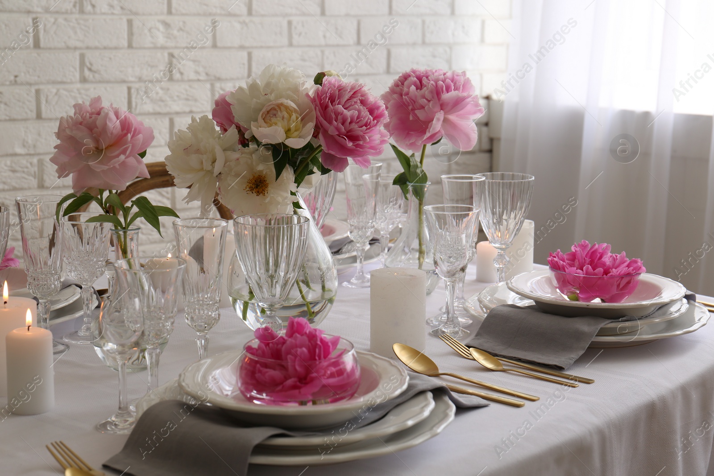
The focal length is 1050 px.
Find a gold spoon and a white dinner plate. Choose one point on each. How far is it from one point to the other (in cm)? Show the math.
Gold spoon: at (433, 370), depth: about 104.0 cm
White dinner plate: at (350, 436), depth: about 85.3 cm
Gap across the image: about 8.7 cm
Depth gap = 104.0 - 85.3 = 18.7 cm
Straight-line distance = sqrt(gap across the image^2 + depth gap^2) = sqrt(8.7^2 + 18.7^2) = 20.6 cm
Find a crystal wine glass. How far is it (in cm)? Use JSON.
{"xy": [121, 338], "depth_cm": 90.0}
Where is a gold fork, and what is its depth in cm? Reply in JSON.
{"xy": [548, 371], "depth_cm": 104.7}
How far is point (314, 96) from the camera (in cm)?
106.6
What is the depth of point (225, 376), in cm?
94.1
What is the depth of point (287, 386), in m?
0.87
